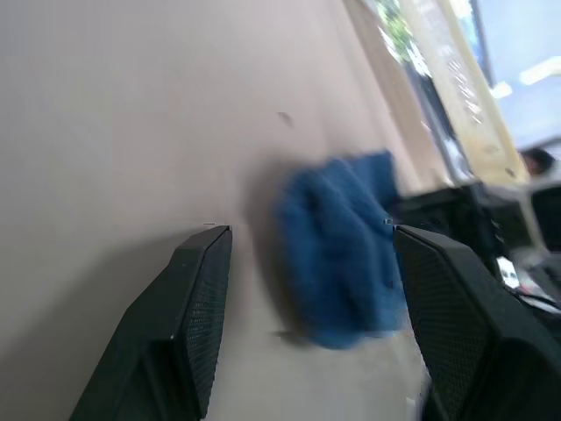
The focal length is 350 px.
- Work out how far point column 481, row 405 is from the camera's viewpoint.
1: 0.033 m 2: 0.062 m 3: 0.018 m
- 2: 0.062 m
- Which lies at a shorter distance from the camera: point column 154, row 302 or point column 202, row 155?
1: point column 154, row 302 2: point column 202, row 155
- 1: point column 154, row 302
- With point column 448, row 250 as zero, what's the depth of point column 308, row 237?
1: 0.239 m 2: 0.023 m 3: 0.110 m 4: 0.051 m
- 4: 0.051 m
- I need to know: is point column 344, row 166 over 0.4 m from the camera?
1: Yes 2: No
- 2: No
- I'm wondering how far point column 308, row 237 is from point column 197, row 138.
1: 0.052 m 2: 0.283 m 3: 0.161 m 4: 0.091 m
- 1: 0.052 m
- Straight-line distance, point column 202, row 155 to point column 448, row 250?
1: 0.160 m 2: 0.336 m 3: 0.077 m
- 3: 0.077 m
- Point column 154, row 302 and point column 344, row 166: distance?
1: 0.258 m 2: 0.118 m 3: 0.174 m
- 2: 0.118 m
